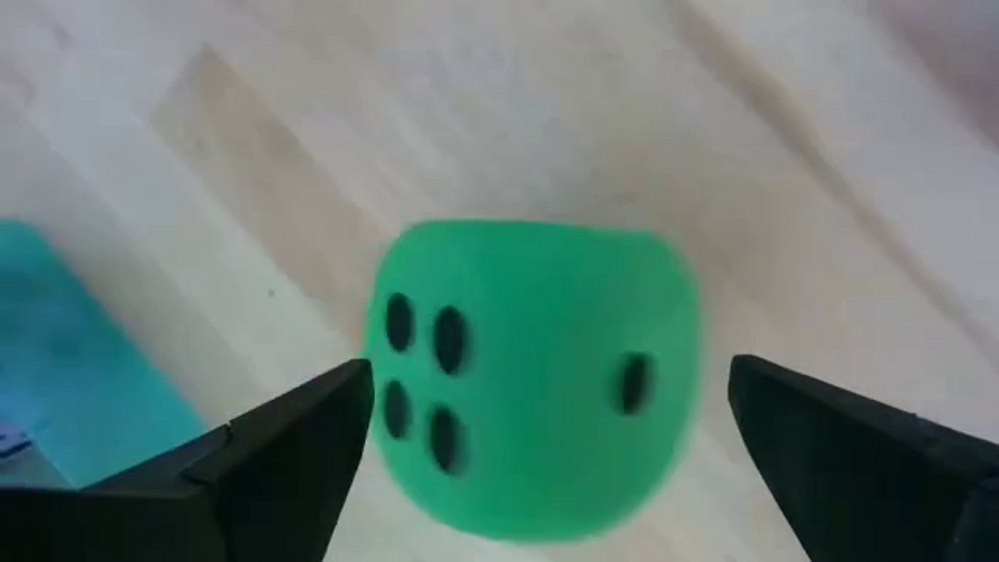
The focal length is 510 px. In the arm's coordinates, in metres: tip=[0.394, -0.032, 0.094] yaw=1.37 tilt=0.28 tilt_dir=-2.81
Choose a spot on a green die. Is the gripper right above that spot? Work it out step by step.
Green die: pixel (533, 336)
Spot straight below the gripper: (550, 373)
Error right in the picture ≈ -0.004 m
Error up in the picture ≈ 0.008 m
Picture right, in the arm's axes = (cos(yaw), sin(yaw)) = (cos(1.37), sin(1.37)) = (0.199, 0.980)
Picture up, in the arm's axes = (-sin(yaw), cos(yaw)) = (-0.980, 0.199)
Move = error right * picture right + error up * picture up = -0.004 * (0.199, 0.980) + 0.008 * (-0.980, 0.199) = (-0.009, -0.002) m
New position = tip + move = (0.394, -0.032) + (-0.009, -0.002) = (0.385, -0.034) m
Length of the move = sqrt((-0.009)^2 + (-0.002)^2) = 0.009 m
Lined up (within 0.02 m)? 0.009 < 0.02, so yes
